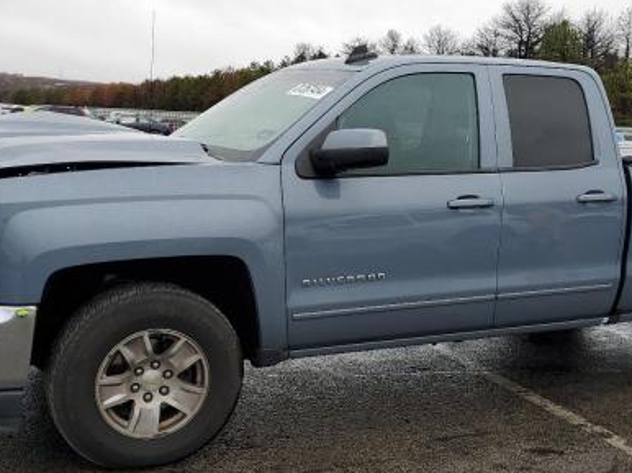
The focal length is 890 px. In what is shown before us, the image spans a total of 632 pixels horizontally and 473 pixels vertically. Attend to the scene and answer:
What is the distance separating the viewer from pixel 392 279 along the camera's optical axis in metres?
4.43

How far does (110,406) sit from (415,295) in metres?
1.58

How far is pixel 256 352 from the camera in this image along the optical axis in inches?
172

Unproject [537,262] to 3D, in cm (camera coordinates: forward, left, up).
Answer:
(480, -121, -14)

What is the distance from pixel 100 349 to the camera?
3.89 meters

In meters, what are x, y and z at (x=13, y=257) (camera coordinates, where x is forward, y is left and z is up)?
(3.73, 1.24, -0.09)

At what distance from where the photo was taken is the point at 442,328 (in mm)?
4647

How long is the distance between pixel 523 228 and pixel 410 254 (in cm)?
72

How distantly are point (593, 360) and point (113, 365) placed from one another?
367 centimetres

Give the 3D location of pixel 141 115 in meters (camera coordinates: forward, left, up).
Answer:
(71.85, 13.71, 9.50)

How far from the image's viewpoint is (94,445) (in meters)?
3.94

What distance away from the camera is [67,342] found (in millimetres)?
3875

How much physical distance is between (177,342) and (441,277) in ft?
4.57

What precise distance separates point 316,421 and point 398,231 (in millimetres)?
1209

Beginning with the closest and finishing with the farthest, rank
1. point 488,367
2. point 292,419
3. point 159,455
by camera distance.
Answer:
point 159,455, point 292,419, point 488,367

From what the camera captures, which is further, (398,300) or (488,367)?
(488,367)

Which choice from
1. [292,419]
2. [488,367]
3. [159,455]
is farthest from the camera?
[488,367]

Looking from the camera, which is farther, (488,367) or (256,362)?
(488,367)

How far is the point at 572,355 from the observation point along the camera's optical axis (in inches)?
250

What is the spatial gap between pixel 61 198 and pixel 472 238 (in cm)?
205

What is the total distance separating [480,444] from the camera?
452 cm

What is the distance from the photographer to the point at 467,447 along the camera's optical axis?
4470mm
